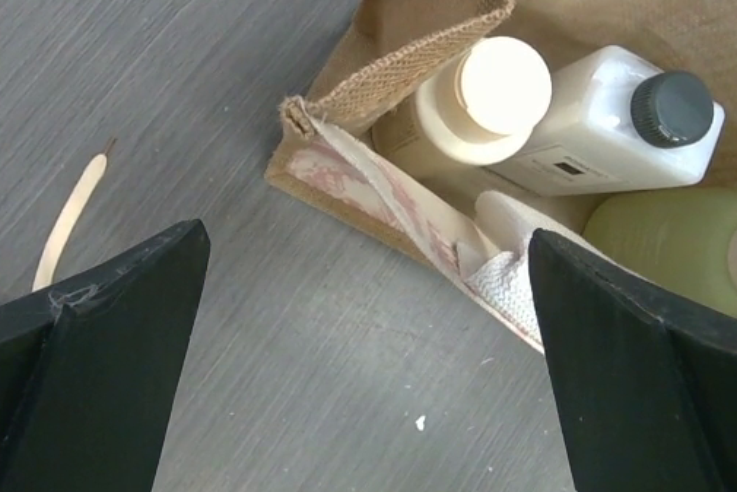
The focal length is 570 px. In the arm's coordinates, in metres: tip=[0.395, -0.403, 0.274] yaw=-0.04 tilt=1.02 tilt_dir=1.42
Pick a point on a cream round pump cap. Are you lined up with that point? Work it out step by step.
Cream round pump cap: pixel (502, 78)
Where the gripper would land if it went straight down: (304, 238)
Gap right in the image ≈ 0.080 m
Gap up in the image ≈ 0.074 m
Image right, in the arm's axes = (cos(yaw), sin(yaw)) = (cos(-0.04), sin(-0.04)) = (0.999, -0.040)
Image up, in the arm's axes = (-sin(yaw), cos(yaw)) = (0.040, 0.999)
Move = gap right · image right + gap up · image up = 0.080 · (0.999, -0.040) + 0.074 · (0.040, 0.999) = (0.083, 0.071) m
New position = tip + move = (0.395, -0.403) + (0.083, 0.071) = (0.478, -0.332) m
Length of the move = √(0.083² + 0.071²) = 0.109 m
Lined up (within 0.02 m)? 0.109 ≥ 0.02, so no
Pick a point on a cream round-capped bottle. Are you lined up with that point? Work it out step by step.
Cream round-capped bottle: pixel (473, 114)
Where the gripper would land if it went straight down: (304, 238)
Gap right in the image ≈ 0.066 m
Gap up in the image ≈ 0.057 m
Image right, in the arm's axes = (cos(yaw), sin(yaw)) = (cos(-0.04), sin(-0.04)) = (0.999, -0.040)
Image up, in the arm's axes = (-sin(yaw), cos(yaw)) = (0.040, 0.999)
Move = gap right · image right + gap up · image up = 0.066 · (0.999, -0.040) + 0.057 · (0.040, 0.999) = (0.068, 0.054) m
New position = tip + move = (0.395, -0.403) + (0.068, 0.054) = (0.463, -0.349) m
Length of the move = √(0.068² + 0.054²) = 0.087 m
Lined up (within 0.02 m)? 0.087 ≥ 0.02, so no
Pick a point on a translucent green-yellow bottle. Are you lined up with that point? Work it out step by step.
Translucent green-yellow bottle: pixel (711, 246)
Where the gripper would land if it went straight down: (304, 238)
Gap right in the image ≈ 0.215 m
Gap up in the image ≈ -0.002 m
Image right, in the arm's axes = (cos(yaw), sin(yaw)) = (cos(-0.04), sin(-0.04)) = (0.999, -0.040)
Image up, in the arm's axes = (-sin(yaw), cos(yaw)) = (0.040, 0.999)
Move = gap right · image right + gap up · image up = 0.215 · (0.999, -0.040) + (-0.002) · (0.040, 0.999) = (0.215, -0.011) m
New position = tip + move = (0.395, -0.403) + (0.215, -0.011) = (0.610, -0.414) m
Length of the move = √(0.215² + (-0.011)²) = 0.215 m
Lined up (within 0.02 m)? 0.215 ≥ 0.02, so no
